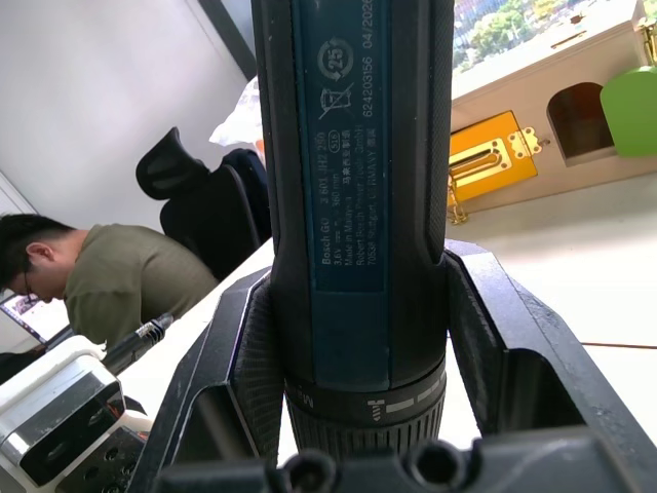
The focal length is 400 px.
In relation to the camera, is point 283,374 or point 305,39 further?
point 283,374

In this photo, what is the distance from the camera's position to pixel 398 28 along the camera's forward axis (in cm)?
6.1

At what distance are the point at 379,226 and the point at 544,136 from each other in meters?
0.309

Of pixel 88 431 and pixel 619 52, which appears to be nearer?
pixel 88 431

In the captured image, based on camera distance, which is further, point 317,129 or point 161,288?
point 161,288

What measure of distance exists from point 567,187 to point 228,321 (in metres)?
0.350

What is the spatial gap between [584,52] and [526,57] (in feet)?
0.140

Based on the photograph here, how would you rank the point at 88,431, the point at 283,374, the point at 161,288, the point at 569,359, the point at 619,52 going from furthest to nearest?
the point at 161,288, the point at 619,52, the point at 88,431, the point at 283,374, the point at 569,359

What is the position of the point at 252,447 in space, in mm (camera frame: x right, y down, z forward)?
(-13, 33, 66)

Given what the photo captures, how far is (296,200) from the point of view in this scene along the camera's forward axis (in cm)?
7.1

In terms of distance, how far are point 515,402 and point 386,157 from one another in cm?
4.3

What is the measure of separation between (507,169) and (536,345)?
0.322 metres

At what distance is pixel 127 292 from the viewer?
2.906ft

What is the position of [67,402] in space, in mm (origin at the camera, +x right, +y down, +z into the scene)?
(-89, 53, 136)

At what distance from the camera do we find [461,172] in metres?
0.365

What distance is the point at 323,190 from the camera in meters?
0.068

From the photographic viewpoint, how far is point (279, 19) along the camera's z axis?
0.207 ft

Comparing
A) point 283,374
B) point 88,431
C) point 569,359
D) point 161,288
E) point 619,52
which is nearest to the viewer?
point 569,359

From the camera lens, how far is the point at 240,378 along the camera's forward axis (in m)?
0.062

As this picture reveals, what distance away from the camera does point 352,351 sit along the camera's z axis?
7.6 centimetres

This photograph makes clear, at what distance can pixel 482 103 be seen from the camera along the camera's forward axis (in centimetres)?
32.1

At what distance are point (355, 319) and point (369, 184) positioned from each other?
25 millimetres

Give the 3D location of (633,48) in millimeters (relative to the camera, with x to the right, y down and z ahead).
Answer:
(196, -126, 256)
